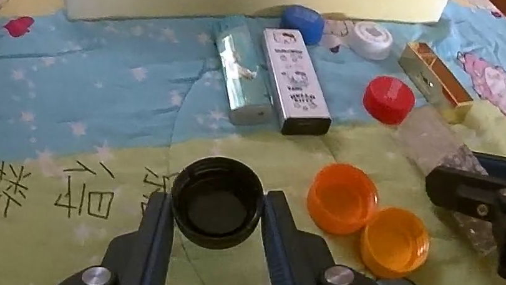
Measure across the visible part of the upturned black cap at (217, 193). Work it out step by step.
Actual span ≈ 3.1 cm
Edge pixels: (217, 157), (217, 249)
Span in the image = 249 − 157 = 92 px
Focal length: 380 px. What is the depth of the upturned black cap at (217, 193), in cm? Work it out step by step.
Distance = focal length × actual span / span in the image = 380 × 3.1 / 92 = 12.8 cm
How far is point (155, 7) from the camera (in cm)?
24.6
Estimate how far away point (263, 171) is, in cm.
17.3
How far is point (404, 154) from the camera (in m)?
0.186
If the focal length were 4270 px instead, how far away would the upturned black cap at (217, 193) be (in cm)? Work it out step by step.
Distance = focal length × actual span / span in the image = 4270 × 3.1 / 92 = 143.9 cm
